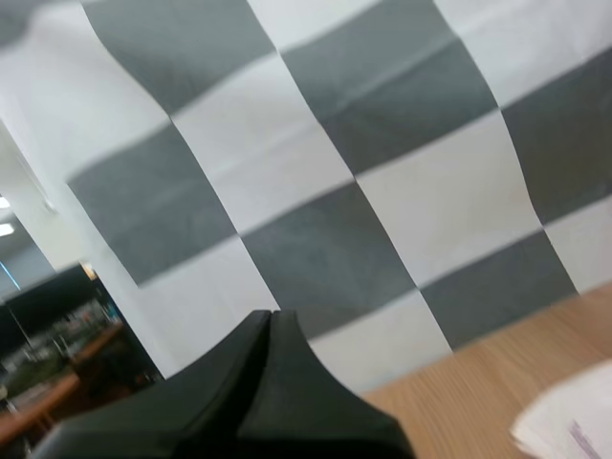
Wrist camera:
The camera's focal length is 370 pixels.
The difference in camera distance, point x=463, y=260 minus point x=338, y=33, is 6.6 centimetres.
Between point x=270, y=133 and point x=21, y=405, the one more in the foreground is point x=270, y=133.
Measured from the camera, point x=295, y=298 is 45.3 centimetres away.
